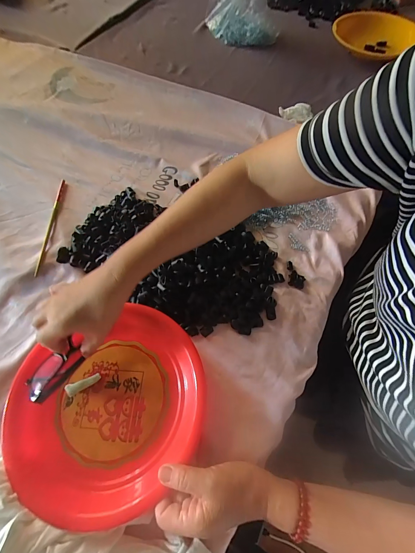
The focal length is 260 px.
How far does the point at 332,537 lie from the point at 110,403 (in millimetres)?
292

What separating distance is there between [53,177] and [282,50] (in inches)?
27.64

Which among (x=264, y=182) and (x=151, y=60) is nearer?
(x=264, y=182)

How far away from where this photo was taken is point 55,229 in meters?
0.485

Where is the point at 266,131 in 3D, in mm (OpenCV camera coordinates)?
(136, -337, 606)

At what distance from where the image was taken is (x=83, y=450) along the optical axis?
33.5 centimetres

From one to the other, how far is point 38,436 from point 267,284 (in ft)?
1.273

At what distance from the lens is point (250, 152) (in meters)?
0.323

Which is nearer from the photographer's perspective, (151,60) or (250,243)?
(250,243)

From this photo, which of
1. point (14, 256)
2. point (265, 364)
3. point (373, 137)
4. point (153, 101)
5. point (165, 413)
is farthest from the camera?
point (153, 101)

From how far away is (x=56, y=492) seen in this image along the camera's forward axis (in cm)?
30.9

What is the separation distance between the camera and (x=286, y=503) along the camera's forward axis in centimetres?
27.9

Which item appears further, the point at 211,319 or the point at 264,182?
the point at 211,319

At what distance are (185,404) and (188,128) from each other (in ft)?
1.841

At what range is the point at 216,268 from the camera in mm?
431

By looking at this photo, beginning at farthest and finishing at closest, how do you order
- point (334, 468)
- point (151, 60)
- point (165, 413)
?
point (151, 60) → point (334, 468) → point (165, 413)

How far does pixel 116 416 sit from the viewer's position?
13.86 inches

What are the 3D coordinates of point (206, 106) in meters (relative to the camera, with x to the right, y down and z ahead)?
(-0.003, -0.399, 0.612)

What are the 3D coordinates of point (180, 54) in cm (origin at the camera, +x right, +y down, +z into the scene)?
(-8.8, -73.1, 86.0)

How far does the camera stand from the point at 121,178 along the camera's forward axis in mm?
545

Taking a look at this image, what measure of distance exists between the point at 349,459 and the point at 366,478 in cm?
4.2

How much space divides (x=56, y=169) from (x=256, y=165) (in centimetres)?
46.0

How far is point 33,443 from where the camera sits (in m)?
0.329
